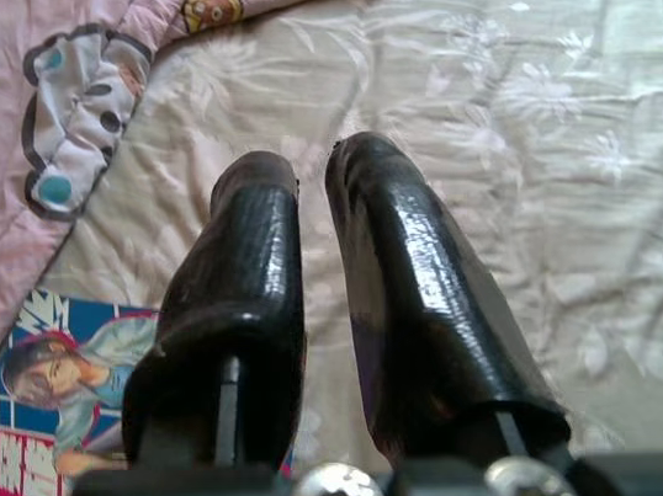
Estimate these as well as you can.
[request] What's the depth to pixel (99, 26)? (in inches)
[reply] Pixel (99, 26) sits about 18.1 in away.
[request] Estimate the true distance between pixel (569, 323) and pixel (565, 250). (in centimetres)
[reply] 7.0 cm
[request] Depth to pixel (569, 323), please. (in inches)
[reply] Its depth is about 15.4 in.
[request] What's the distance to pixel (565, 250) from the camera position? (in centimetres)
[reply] Looks like 42.9 cm.
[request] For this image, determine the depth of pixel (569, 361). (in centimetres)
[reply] 37.4 cm from the camera.
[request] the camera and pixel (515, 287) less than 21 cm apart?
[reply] Nope
